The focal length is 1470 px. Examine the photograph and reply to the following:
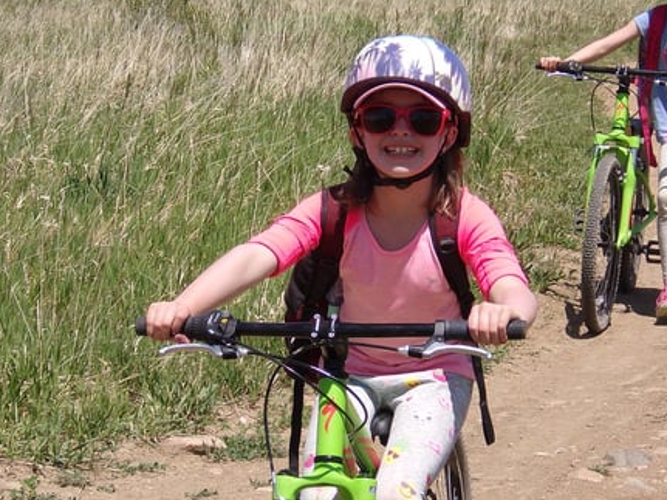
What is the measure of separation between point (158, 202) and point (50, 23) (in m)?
5.49

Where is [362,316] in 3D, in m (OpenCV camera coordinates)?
(0.07, 0.16, 3.47)

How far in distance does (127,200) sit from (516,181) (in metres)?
3.20

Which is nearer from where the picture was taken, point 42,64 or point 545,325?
point 545,325

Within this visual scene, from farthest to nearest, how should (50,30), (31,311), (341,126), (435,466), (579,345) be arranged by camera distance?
(50,30) > (341,126) > (579,345) > (31,311) > (435,466)

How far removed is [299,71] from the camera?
10031 mm

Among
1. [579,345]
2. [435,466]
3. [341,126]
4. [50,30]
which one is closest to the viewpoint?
[435,466]

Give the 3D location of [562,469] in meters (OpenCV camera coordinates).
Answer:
(0.83, 0.80, 5.38)

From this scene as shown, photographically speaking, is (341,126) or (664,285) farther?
(341,126)

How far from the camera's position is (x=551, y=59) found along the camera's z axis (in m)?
7.29

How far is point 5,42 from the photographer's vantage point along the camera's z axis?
35.5 feet

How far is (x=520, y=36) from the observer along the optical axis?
15.9 metres

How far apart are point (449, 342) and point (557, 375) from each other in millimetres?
3921

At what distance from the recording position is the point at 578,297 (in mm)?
8018

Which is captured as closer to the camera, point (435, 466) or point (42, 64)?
point (435, 466)

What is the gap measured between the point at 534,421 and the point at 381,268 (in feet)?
9.17

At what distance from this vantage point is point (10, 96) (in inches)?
333

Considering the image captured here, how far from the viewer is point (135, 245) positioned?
6.43m

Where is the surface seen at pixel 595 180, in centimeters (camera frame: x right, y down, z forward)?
(129, -34, 726)

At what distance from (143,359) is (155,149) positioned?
229 cm

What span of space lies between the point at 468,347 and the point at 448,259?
1.90 feet

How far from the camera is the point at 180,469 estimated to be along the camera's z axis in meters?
5.25

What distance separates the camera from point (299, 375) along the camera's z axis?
10.3 ft
